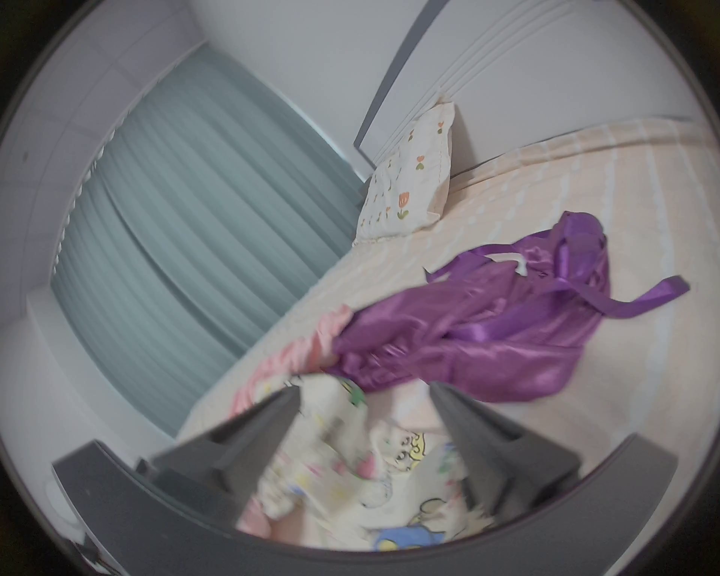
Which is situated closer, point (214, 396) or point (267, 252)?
point (214, 396)

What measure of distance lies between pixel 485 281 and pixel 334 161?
1.502m

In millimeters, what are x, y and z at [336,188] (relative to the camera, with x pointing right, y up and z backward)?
(-170, 730, -1329)

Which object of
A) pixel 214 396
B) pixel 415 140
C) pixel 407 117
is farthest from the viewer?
pixel 214 396

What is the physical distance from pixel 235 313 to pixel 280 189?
96.1 centimetres

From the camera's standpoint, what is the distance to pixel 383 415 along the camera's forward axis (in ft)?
0.590

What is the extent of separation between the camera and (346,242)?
4.667 feet

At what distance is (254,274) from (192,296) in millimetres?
540

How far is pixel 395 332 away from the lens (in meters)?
0.172

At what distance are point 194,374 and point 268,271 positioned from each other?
3.879 feet

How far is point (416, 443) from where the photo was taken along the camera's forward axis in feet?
0.438

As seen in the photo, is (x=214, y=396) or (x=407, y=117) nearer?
(x=407, y=117)

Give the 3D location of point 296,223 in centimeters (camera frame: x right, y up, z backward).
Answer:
(-44.4, 45.5, -129.6)

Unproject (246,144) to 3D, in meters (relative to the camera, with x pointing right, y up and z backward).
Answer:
(-0.812, 1.036, -1.075)

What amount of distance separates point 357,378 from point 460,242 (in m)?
0.274

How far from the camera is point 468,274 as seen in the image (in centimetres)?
17.8

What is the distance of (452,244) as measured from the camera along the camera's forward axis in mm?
328

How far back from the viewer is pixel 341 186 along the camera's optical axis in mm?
1338

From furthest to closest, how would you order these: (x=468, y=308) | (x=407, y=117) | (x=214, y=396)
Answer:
(x=214, y=396)
(x=407, y=117)
(x=468, y=308)

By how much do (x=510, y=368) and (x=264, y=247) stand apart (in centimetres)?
143.6

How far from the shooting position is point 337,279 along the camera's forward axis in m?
0.771

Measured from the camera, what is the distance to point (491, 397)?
11.2 cm

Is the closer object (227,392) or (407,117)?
(407,117)
